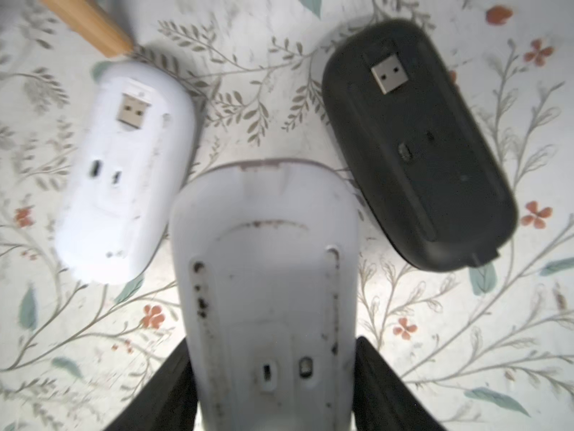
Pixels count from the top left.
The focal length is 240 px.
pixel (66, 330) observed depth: 6in.
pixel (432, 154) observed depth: 4in.
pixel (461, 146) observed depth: 4in.
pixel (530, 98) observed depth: 5in.
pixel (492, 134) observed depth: 5in.
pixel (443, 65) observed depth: 4in.
